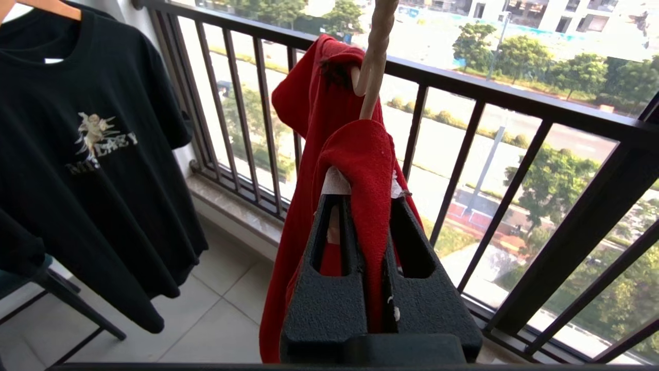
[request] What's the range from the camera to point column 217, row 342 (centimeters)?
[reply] About 135.4 centimeters.
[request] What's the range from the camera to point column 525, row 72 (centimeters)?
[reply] About 61.6 centimeters.
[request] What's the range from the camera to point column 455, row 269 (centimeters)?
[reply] About 105.2 centimeters.
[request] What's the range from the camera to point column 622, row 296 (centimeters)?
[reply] About 76.6 centimeters.
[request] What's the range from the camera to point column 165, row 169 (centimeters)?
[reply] About 83.9 centimeters.
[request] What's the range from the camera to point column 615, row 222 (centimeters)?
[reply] About 67.5 centimeters.
